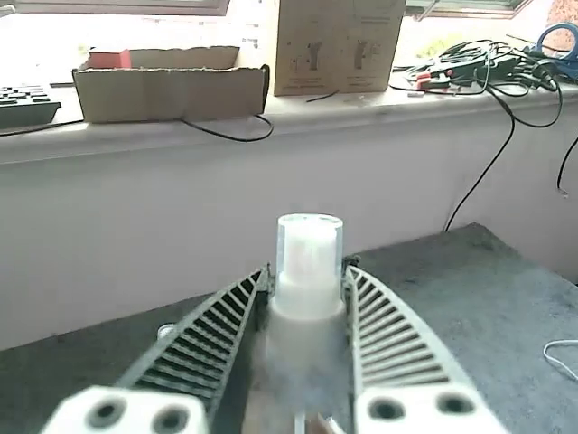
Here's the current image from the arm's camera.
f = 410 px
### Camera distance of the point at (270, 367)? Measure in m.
0.124 m.

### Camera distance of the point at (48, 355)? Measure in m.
0.480 m.

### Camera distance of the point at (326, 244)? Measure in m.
0.121 m.

